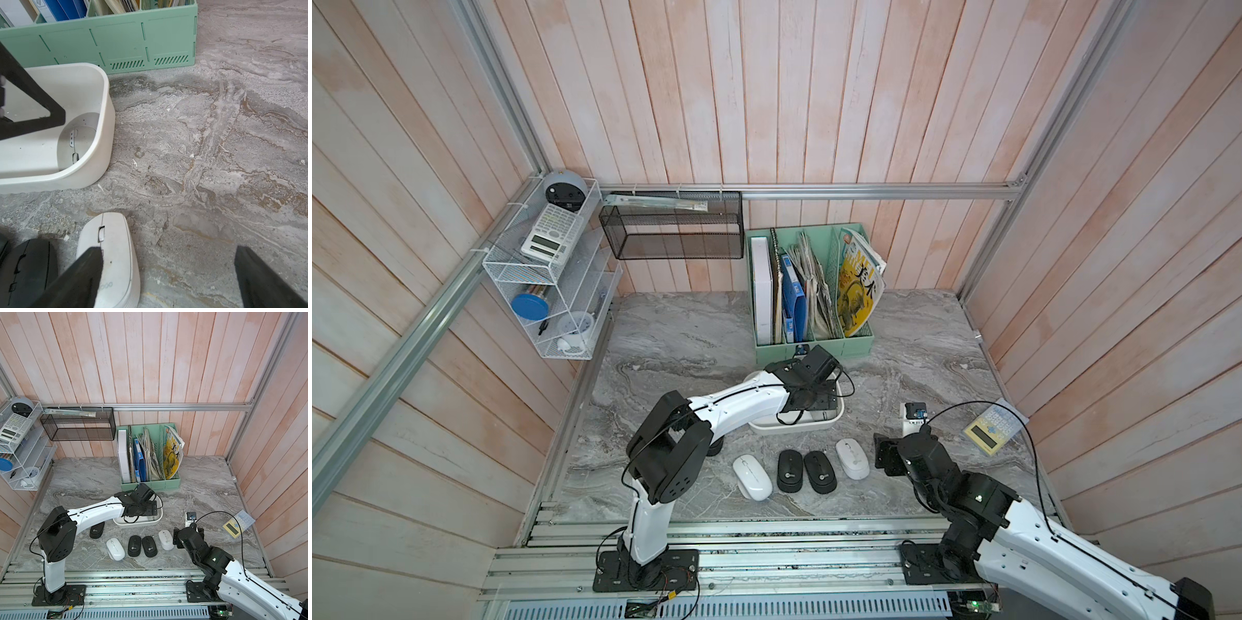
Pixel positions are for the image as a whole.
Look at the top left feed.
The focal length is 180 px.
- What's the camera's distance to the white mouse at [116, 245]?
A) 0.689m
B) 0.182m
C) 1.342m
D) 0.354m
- B
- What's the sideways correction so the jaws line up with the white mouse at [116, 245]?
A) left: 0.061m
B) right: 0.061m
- A
